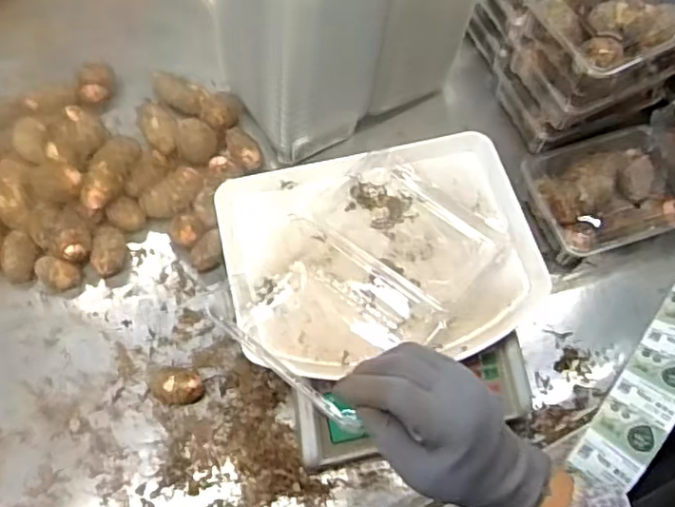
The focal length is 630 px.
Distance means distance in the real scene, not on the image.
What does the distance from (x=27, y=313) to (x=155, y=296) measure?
150 millimetres

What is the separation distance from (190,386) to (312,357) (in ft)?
0.509

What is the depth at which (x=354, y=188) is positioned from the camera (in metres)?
0.676

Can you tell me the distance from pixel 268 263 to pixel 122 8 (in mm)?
612

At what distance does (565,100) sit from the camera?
73.2 cm

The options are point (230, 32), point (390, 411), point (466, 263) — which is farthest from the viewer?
point (230, 32)

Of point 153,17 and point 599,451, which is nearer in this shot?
point 599,451

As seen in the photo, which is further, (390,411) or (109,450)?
(109,450)

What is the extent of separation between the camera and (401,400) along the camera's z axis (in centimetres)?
41.3

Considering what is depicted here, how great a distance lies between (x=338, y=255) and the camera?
635 millimetres

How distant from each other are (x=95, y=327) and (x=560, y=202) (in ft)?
1.819

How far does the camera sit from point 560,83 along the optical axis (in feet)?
2.375

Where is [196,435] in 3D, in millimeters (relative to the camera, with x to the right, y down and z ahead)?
(-152, 193, 675)

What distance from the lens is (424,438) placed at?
1.336 feet

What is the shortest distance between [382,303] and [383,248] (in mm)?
65

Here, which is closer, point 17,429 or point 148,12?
point 17,429

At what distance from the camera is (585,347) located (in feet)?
2.433

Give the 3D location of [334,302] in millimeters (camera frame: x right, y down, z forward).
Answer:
(-5, 46, 622)

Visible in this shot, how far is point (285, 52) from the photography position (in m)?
0.648

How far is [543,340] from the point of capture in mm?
747

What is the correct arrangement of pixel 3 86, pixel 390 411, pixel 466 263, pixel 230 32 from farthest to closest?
1. pixel 3 86
2. pixel 230 32
3. pixel 466 263
4. pixel 390 411

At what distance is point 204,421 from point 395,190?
0.322m

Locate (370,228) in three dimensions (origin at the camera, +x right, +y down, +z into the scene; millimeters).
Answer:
(32, -27, 657)
